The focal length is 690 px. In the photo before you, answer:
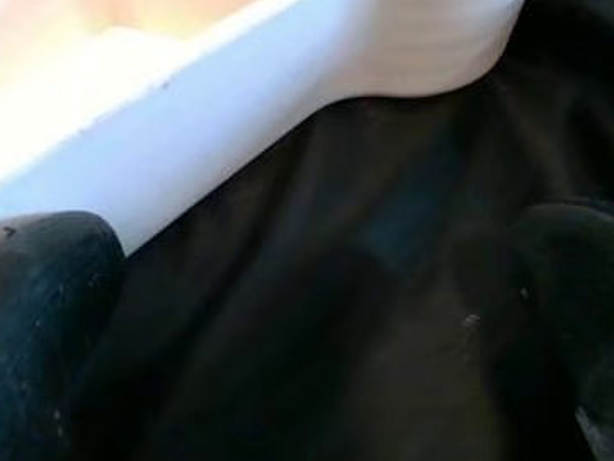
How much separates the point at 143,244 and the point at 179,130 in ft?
0.087

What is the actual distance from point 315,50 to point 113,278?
0.060m

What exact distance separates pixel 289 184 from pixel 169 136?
0.120ft

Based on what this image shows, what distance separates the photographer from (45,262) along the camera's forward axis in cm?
7.6

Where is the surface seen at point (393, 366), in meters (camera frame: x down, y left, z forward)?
(0.021, -0.014, 0.113)

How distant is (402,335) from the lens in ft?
0.383

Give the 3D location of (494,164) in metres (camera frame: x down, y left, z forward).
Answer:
(-0.014, -0.039, 0.146)

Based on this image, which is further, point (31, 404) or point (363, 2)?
point (363, 2)

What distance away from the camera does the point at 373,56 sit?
0.466 feet

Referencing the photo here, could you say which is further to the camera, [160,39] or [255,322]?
[160,39]

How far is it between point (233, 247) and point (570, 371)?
6.1cm

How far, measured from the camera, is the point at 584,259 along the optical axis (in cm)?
8.5

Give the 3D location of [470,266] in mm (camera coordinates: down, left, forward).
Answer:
(6, -29, 128)

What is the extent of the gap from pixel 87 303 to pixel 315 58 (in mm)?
68

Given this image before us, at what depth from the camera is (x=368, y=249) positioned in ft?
0.416

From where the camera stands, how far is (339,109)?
0.501ft

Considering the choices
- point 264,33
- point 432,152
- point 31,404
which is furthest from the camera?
point 432,152

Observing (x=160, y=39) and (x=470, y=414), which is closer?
(x=470, y=414)

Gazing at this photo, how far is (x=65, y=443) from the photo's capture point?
7.8cm

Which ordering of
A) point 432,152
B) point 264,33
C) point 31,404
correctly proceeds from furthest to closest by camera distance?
1. point 432,152
2. point 264,33
3. point 31,404

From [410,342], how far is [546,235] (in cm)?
3.2

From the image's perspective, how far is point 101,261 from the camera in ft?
0.283

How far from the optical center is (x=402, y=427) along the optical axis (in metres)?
0.107
